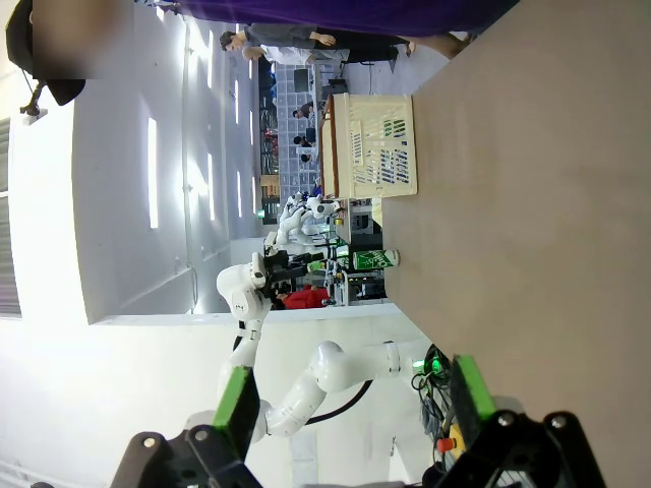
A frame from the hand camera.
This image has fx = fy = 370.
**So how far away from us is the crate near (373, 147) in this picture?
A) 199mm
B) 399mm
C) 803mm
D) 1614mm**
C

**how wide the crate near (373, 147) is?
A) 276mm
B) 128mm
C) 188mm**
C

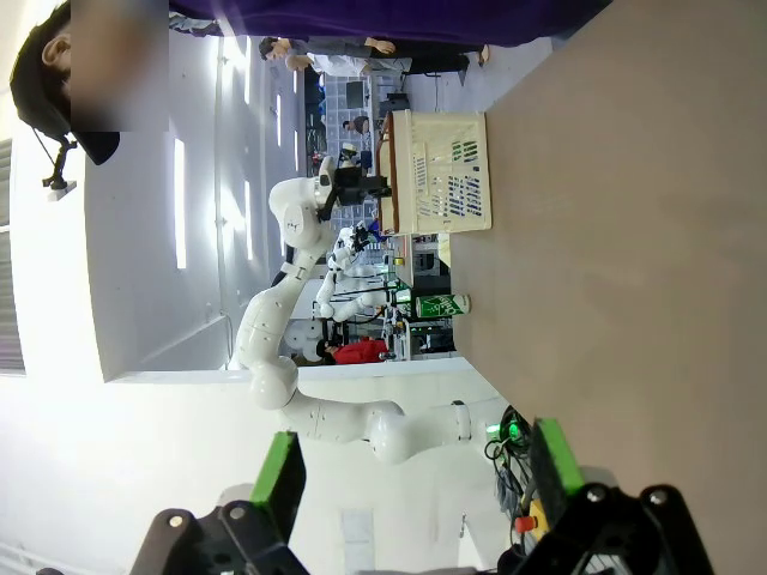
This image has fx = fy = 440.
**So how far away from us is the crate in this picture?
A) 561mm
B) 395mm
C) 796mm
D) 278mm**
C

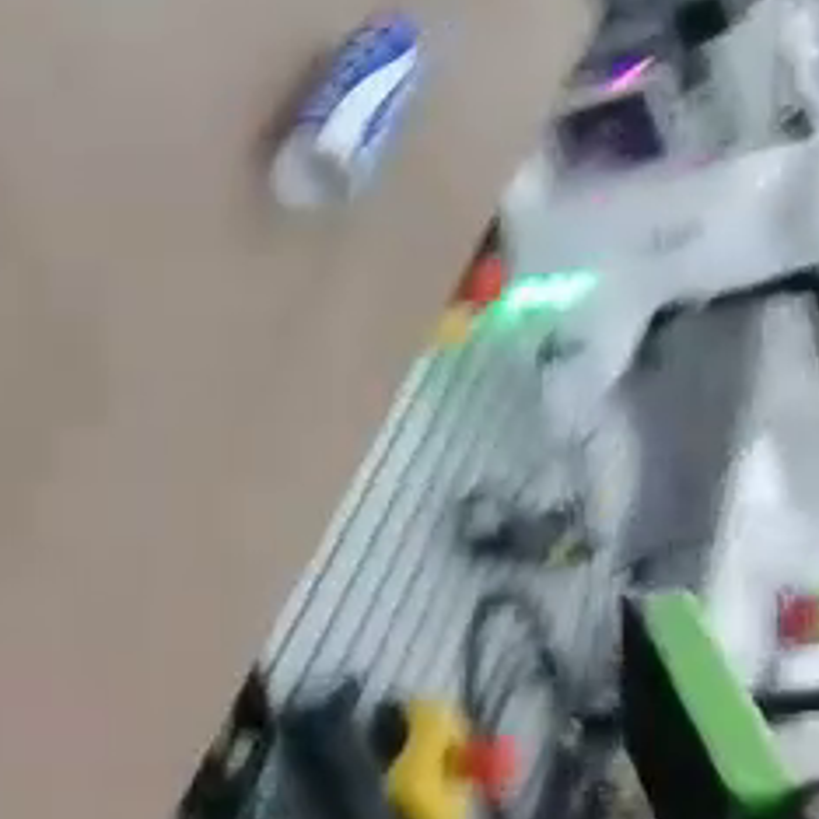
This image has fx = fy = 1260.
**So how far away from us is the blue can near (348, 117) in this picture?
A) 1099mm
B) 387mm
C) 652mm
D) 230mm**
C

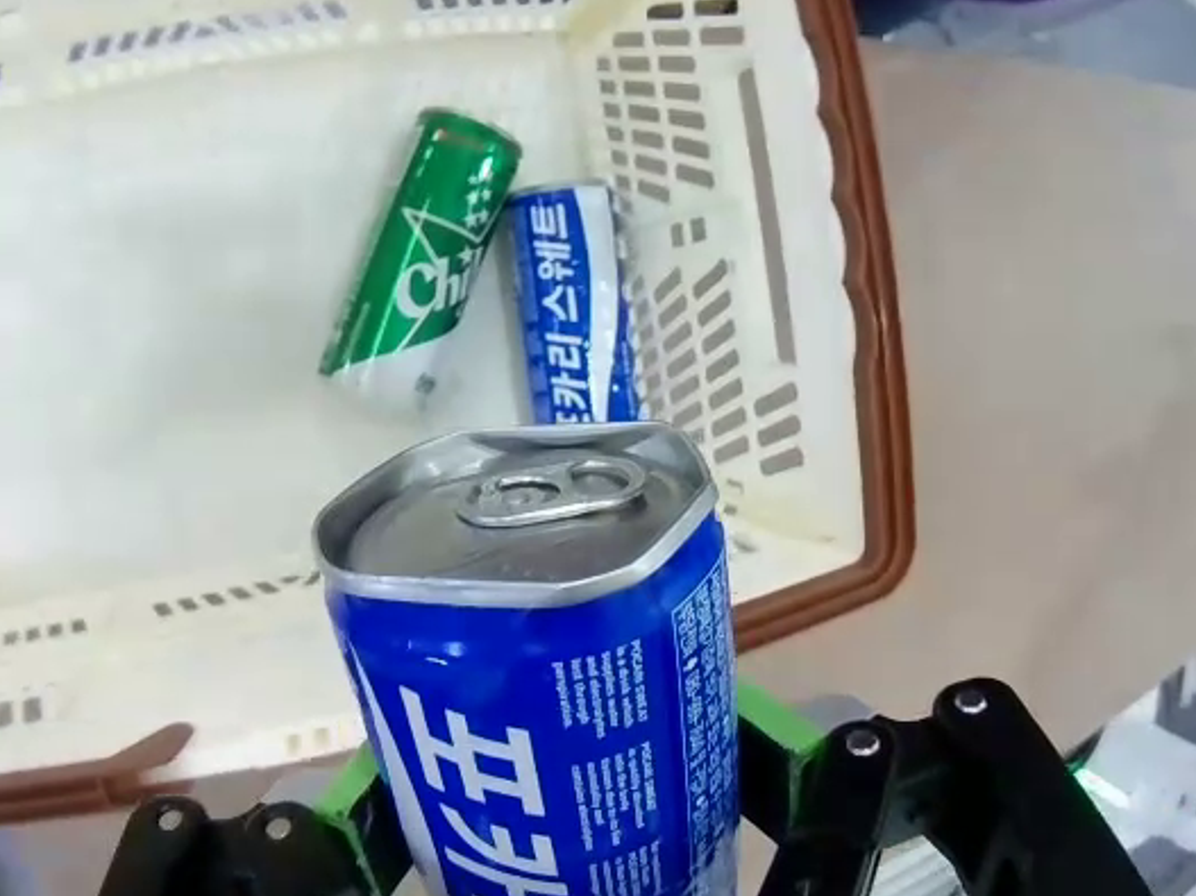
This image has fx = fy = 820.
**So how far away from us is the stowed green can in this picture?
A) 353mm
B) 611mm**
A

